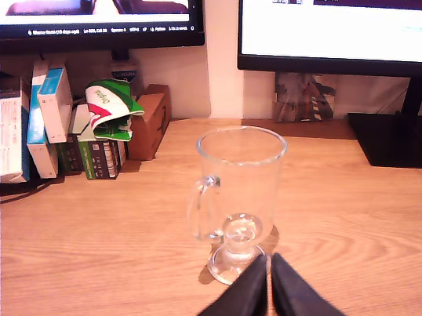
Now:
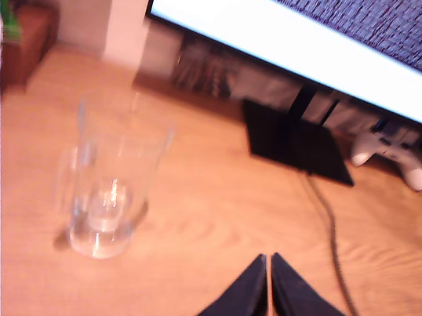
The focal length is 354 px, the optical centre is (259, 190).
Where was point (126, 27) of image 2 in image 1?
[225, 85]
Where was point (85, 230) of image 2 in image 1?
[225, 259]
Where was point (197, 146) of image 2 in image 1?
[312, 168]
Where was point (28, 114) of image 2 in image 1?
[160, 175]
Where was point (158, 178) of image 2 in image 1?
[282, 204]
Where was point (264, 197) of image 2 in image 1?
[401, 201]
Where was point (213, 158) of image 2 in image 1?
[332, 175]
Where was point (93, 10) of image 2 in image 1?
[196, 79]
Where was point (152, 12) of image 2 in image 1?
[242, 53]
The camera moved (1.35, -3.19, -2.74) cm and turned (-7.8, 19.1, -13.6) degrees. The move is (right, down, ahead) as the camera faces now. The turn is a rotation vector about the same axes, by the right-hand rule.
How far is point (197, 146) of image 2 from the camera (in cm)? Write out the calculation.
Same point in image 1: (312, 168)
Lens distortion: small
With the camera's turn undone = (312, 168) rotated by (7.8, -19.1, 13.6) degrees = (203, 118)
Disparity in y = 118 − 146 = -28 px
Pixels from centre = 118 − 190 = -72 px
Depth = (focal length × move down − pixels from centre × move ahead) ÷ disparity = (354 × (-3.19) − (-72) × (-2.74)) ÷ (-28) = (-1129.26 − 197.28) ÷ (-28) = -1326.54 ÷ (-28) = 47.4 cm
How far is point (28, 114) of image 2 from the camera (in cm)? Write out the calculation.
Same point in image 1: (160, 175)
Lens distortion: small
With the camera's turn undone = (160, 175) rotated by (7.8, -19.1, 13.6) degrees = (25, 76)
Disparity in y = 76 − 114 = -38 px
Pixels from centre = 76 − 190 = -114 px
Depth = (focal length × move down − pixels from centre × move ahead) ÷ disparity = (354 × (-3.19) − (-114) × (-2.74)) ÷ (-38) = (-1129.26 − 312.36) ÷ (-38) = -1441.62 ÷ (-38) = 37.9 cm
